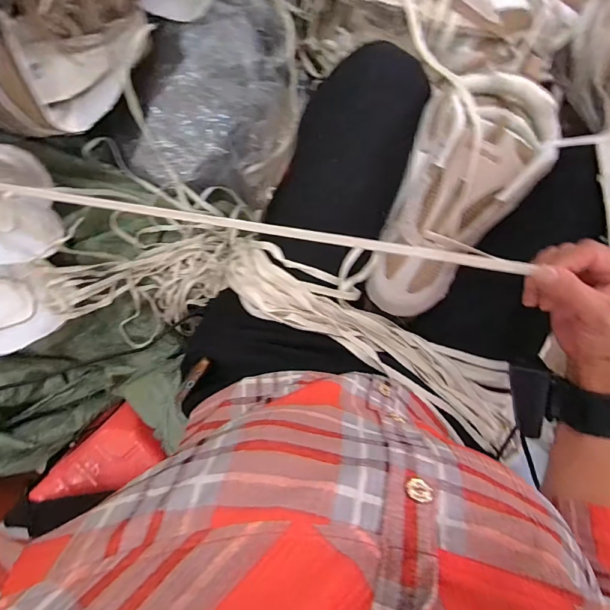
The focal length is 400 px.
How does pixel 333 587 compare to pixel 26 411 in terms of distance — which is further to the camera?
pixel 26 411

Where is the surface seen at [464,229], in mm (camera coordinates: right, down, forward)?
(150, -72, 381)

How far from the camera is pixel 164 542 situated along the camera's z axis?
0.167 meters

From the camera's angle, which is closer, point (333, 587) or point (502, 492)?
point (333, 587)

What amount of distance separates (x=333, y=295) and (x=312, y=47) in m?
0.549

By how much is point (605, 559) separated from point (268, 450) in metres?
0.301

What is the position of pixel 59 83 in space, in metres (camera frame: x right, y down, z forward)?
(-0.350, -0.315, 0.575)

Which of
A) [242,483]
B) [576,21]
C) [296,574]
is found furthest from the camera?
[576,21]

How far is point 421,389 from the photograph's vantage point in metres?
0.390

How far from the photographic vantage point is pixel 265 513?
17.8cm

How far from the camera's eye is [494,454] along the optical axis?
418 millimetres

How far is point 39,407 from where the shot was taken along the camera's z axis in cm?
68.4

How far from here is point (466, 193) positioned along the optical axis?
36.5cm

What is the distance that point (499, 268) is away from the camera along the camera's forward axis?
1.003ft

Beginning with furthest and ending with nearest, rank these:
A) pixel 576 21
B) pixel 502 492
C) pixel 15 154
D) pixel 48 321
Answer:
pixel 48 321
pixel 15 154
pixel 576 21
pixel 502 492

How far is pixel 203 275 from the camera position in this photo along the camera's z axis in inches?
25.38

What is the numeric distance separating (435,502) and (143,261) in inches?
22.96

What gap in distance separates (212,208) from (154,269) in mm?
138

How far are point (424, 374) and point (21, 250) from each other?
0.575m

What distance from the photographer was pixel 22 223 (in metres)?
0.559

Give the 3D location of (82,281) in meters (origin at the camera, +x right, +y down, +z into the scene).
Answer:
(-0.338, -0.035, 0.612)

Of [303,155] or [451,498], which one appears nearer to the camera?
[451,498]

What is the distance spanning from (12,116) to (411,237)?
0.594m
